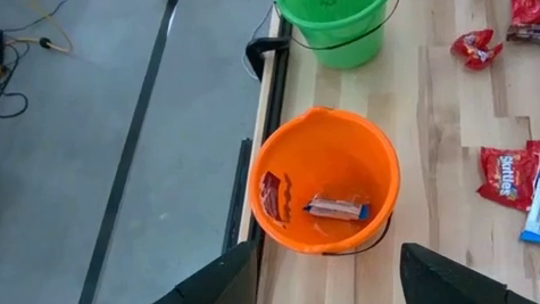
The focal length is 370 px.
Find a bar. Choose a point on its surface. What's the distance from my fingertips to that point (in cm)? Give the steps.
Where the fingertips would meet: at (330, 258), depth ≈ 11.0 cm
Bar: at (335, 207), depth ≈ 50.2 cm
Forward = object depth − fingertip depth = 50.2 − 11.0 = 39.2 cm
Right of the fingertips ≈ 4.3 cm
Down from the fingertips ≈ 0.0 cm
Total distance = √(forward² + right² + down²) = √(39.2² + 4.3² + 0.0²) = 39.4 cm
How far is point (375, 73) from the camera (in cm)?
58.7
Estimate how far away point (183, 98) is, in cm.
184.1
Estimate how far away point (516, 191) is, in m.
0.457
